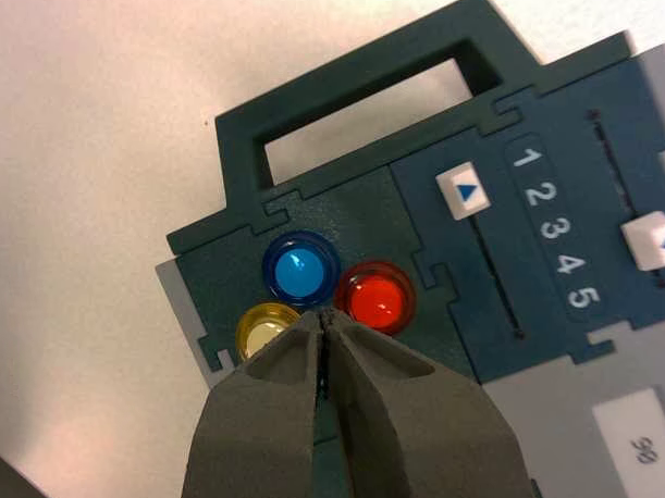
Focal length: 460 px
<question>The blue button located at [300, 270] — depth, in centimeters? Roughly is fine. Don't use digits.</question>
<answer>Nineteen centimetres.</answer>
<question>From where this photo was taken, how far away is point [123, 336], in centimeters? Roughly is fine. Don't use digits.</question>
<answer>Twenty-nine centimetres.</answer>
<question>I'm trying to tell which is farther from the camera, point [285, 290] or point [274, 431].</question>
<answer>Point [285, 290].</answer>
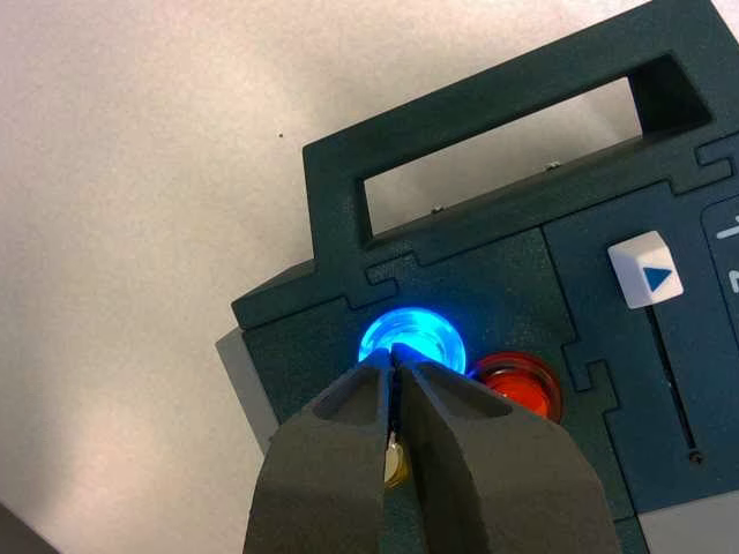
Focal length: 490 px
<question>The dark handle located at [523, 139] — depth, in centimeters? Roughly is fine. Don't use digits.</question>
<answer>Twenty-two centimetres.</answer>
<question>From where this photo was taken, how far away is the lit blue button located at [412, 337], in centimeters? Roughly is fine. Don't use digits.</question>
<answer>Fourteen centimetres.</answer>
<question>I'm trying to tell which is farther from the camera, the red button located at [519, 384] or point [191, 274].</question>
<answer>Point [191, 274].</answer>
